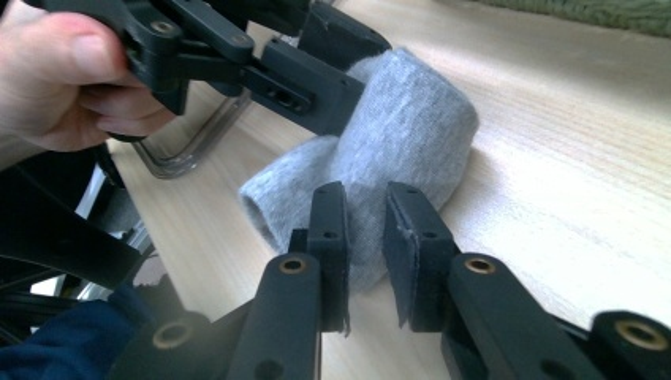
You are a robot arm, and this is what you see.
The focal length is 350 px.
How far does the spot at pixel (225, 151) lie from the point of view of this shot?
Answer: 20.0 cm.
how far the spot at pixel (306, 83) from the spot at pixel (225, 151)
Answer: Straight line: 10.1 cm.
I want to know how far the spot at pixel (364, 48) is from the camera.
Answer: Around 14.7 cm.
